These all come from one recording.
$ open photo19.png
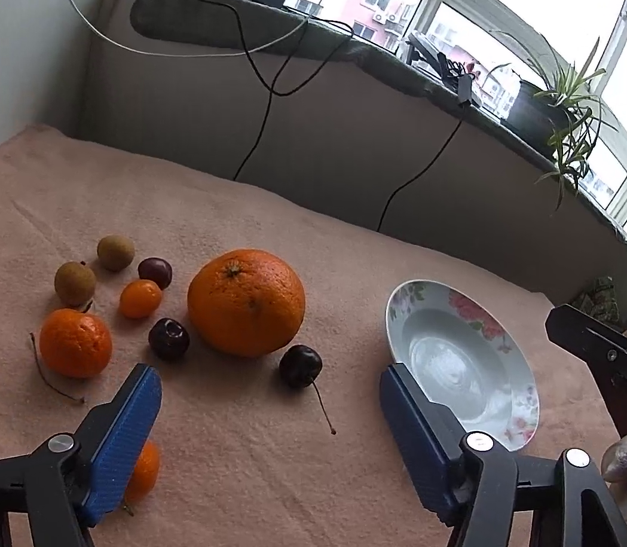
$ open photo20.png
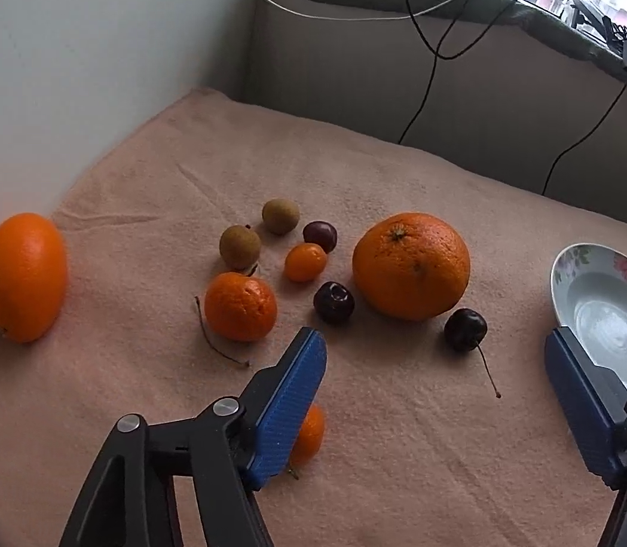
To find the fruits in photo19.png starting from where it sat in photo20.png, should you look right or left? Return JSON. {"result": "left"}
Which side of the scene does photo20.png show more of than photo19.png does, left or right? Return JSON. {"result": "left"}
